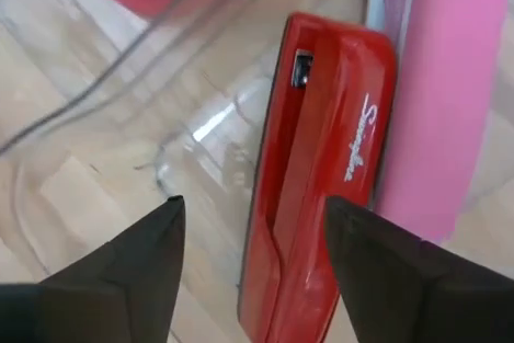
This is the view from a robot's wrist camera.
Prompt: If the red stapler at (315, 171) were nudged slightly rightward in the image, would it get farther sideways from the pink stapler at (441, 94)?
Response: no

Prompt: Suppose you tipped the photo onto its side so its top edge faced right. Which of the pink stapler at (441, 94) or the red stapler at (315, 171) would sit nearer the left edge?
Response: the red stapler

Prompt: The arm nudges the pink stapler at (441, 94) directly toward the red stapler at (315, 171). In which image direction does the pink stapler at (441, 94) move, left or right?
Response: left

Prompt: Cropping slivers off the image's upper edge, which object is lost sooner, the pink stapler at (441, 94) or the red stapler at (315, 171)?
Response: the pink stapler

